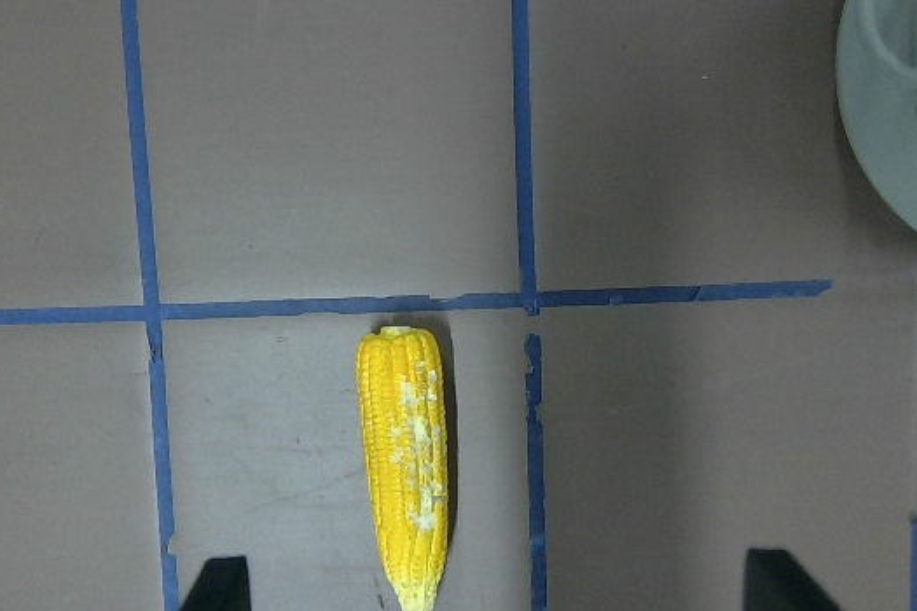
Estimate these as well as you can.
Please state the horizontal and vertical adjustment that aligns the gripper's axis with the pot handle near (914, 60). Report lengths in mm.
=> 213 mm to the right / 136 mm up
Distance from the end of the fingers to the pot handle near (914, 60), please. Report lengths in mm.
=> 346 mm
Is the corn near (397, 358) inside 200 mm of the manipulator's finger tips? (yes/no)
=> no
